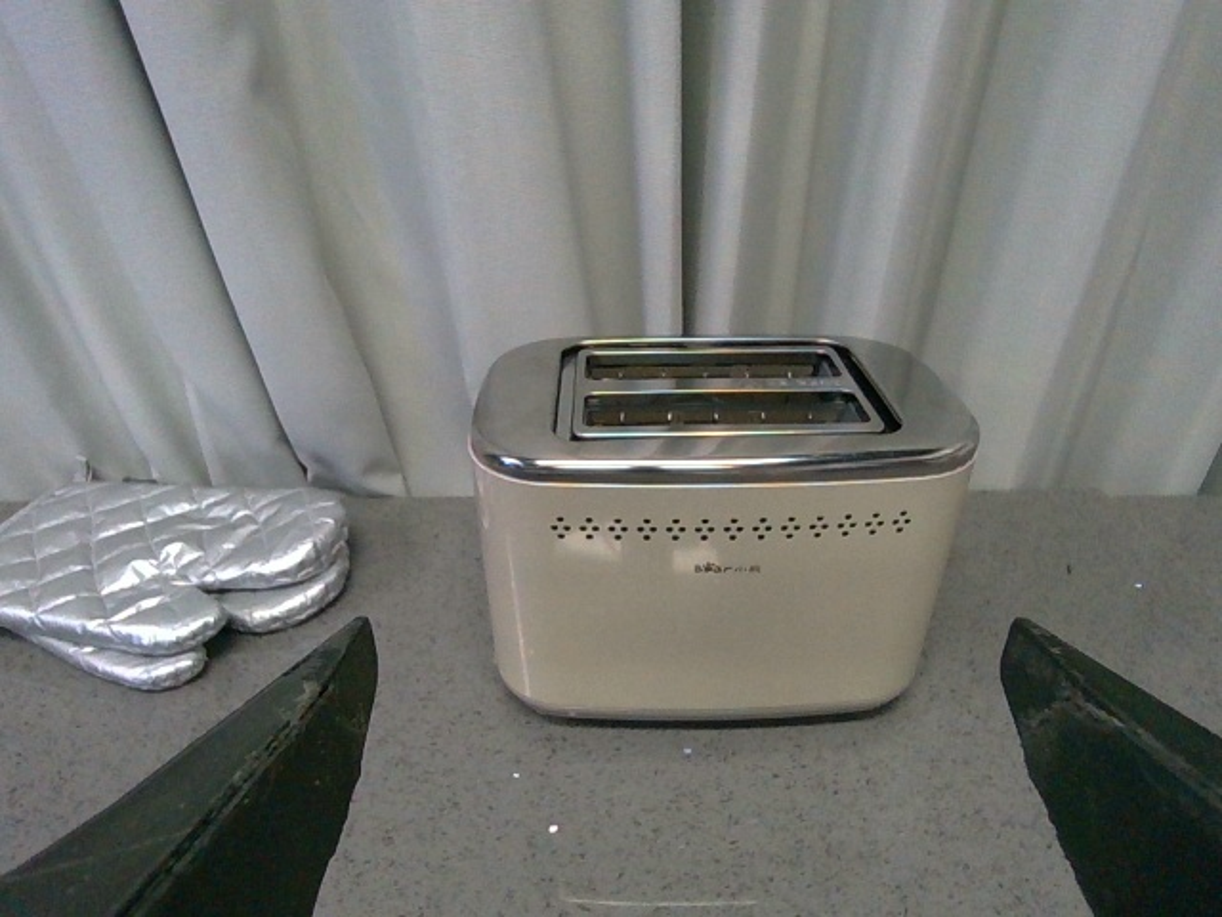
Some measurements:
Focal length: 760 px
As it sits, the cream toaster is 18.4 centimeters tall.
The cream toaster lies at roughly 35.1 centimeters from the camera.
